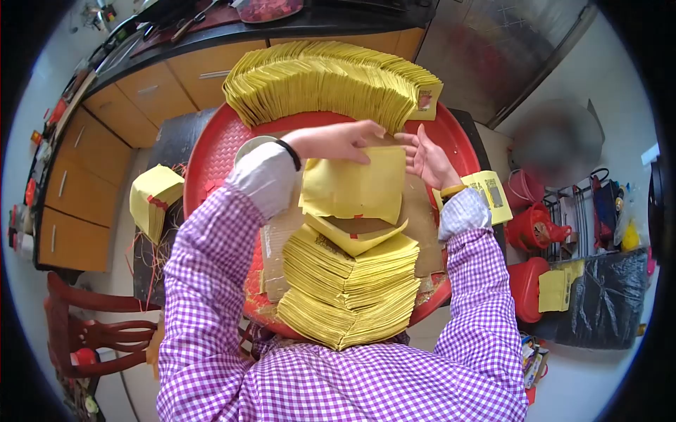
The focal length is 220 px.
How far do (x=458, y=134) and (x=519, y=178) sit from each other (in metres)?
1.136

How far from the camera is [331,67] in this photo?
1.404 ft

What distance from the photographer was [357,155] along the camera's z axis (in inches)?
13.40

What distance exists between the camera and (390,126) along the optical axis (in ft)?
1.657

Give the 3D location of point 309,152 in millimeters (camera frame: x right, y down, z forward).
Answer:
(-33, -80, 289)

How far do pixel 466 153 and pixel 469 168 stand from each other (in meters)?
0.045

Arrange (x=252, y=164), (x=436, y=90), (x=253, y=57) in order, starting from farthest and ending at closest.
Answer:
(x=436, y=90), (x=253, y=57), (x=252, y=164)

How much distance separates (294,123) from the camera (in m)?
0.535

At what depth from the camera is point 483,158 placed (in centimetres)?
55.4

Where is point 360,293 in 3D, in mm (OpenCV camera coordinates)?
(40, 123, 306)

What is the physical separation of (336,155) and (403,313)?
259 mm

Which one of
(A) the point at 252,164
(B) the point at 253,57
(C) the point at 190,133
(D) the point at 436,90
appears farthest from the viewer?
(C) the point at 190,133

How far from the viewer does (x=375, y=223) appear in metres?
0.454

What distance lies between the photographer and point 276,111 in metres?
0.511

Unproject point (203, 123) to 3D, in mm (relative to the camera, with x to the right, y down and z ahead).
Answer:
(-399, -267, 543)

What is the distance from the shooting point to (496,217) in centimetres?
42.6

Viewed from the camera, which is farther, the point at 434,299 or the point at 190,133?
the point at 190,133

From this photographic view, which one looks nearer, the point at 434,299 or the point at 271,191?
the point at 271,191

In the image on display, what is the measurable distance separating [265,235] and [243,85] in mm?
350

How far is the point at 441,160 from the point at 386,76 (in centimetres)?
25.6

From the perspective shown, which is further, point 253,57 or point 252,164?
point 253,57

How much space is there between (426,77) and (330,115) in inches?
11.35

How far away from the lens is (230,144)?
1.679 ft
